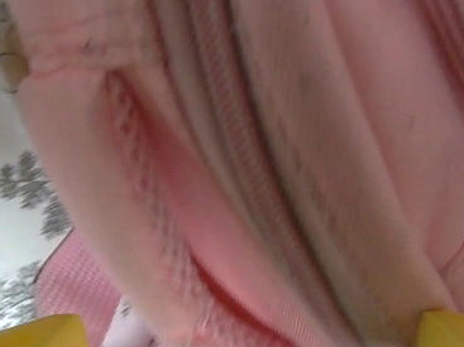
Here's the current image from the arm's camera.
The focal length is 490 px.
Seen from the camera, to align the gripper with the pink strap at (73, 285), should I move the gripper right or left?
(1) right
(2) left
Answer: (2)
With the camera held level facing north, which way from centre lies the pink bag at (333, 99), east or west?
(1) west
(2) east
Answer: (2)
